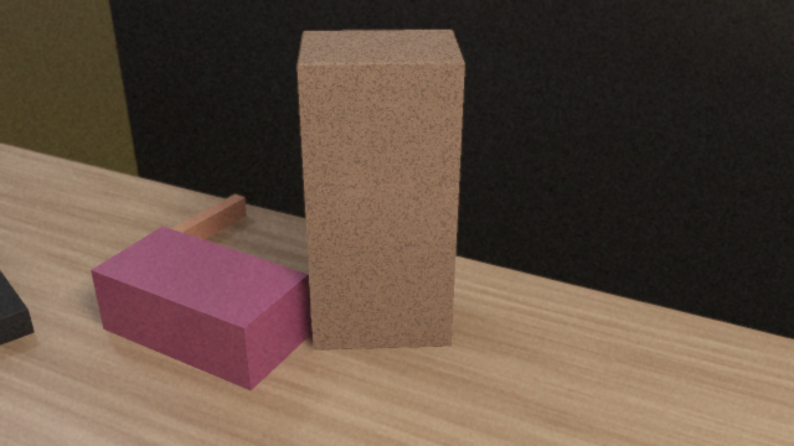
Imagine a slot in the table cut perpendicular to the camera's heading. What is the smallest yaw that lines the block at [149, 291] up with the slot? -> roughly 29 degrees
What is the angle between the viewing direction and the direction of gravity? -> roughly 60 degrees
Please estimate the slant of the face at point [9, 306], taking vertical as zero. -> roughly 90 degrees
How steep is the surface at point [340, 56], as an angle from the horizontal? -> roughly 0 degrees
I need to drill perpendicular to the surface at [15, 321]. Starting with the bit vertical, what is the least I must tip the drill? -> roughly 89 degrees
